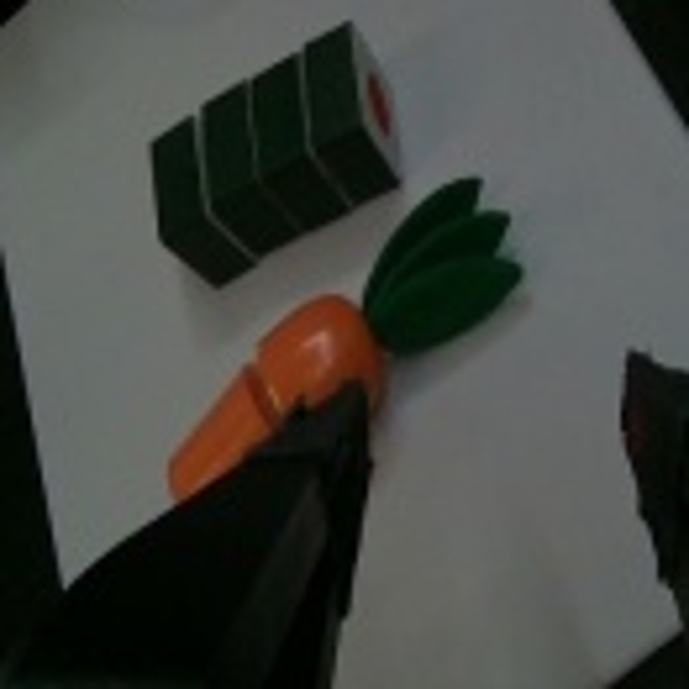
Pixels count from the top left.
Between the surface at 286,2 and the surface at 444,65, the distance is 9.4 centimeters.
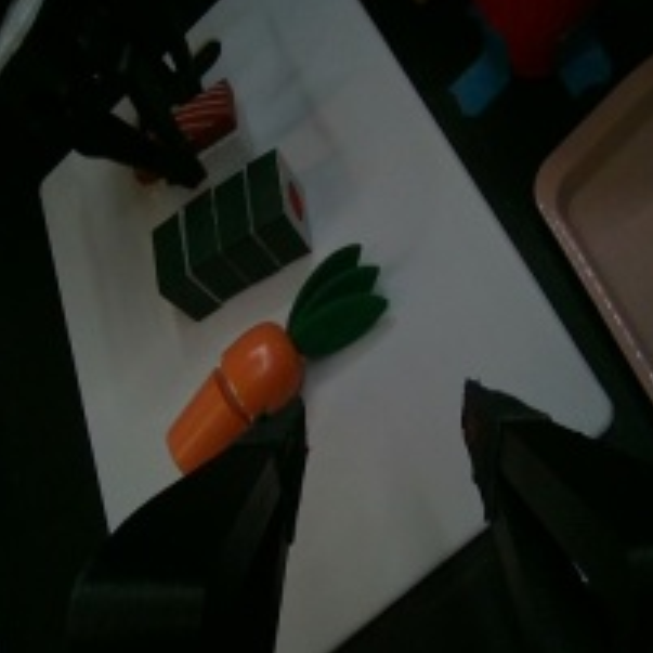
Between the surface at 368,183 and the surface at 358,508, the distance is 15.8 centimeters.
